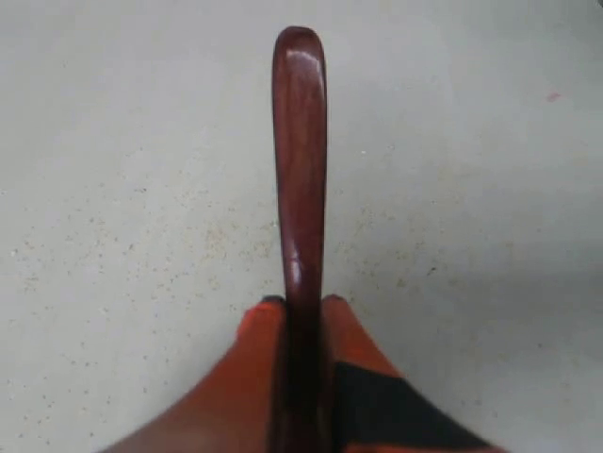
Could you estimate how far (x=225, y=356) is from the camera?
0.282 ft

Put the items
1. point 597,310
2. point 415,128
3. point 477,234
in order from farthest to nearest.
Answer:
point 415,128 > point 477,234 > point 597,310

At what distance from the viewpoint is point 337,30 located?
424 mm

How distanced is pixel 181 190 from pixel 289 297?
0.220 meters

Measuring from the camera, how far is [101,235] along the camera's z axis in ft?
0.958

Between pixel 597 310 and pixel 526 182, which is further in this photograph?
pixel 526 182

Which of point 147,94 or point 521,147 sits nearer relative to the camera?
point 521,147

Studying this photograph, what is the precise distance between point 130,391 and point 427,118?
0.259 metres

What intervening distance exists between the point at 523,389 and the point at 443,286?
0.197 feet

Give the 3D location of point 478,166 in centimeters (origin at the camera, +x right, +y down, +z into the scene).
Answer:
(11.7, -2.6, 30.5)

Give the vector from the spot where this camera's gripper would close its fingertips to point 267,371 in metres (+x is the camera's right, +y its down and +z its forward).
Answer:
(-0.007, -0.003, -0.038)

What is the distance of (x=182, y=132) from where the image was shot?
35.0 cm

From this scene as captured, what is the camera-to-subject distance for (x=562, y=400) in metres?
0.209

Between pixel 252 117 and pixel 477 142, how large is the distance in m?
0.164

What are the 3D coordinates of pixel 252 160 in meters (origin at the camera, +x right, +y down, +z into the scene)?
(-0.033, -0.031, 0.324)

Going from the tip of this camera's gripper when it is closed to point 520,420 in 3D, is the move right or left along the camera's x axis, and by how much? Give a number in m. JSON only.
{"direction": "right", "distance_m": 0.095}

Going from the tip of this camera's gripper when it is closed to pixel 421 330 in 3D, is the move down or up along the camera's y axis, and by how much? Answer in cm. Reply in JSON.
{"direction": "down", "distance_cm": 3.1}

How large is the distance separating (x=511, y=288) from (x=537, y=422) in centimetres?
6.7

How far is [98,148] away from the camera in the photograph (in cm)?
34.6

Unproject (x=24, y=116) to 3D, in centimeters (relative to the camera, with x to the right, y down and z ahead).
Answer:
(-22.2, -7.2, 37.9)

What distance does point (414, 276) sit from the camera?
10.10 inches

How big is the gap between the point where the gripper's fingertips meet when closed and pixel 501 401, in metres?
0.140

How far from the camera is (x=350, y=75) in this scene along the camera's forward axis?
380mm

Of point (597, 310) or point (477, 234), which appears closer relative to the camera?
point (597, 310)

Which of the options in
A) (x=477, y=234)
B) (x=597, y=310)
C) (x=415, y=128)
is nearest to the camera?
(x=597, y=310)

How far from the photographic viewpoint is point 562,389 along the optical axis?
0.213m

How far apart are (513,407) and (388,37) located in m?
0.313
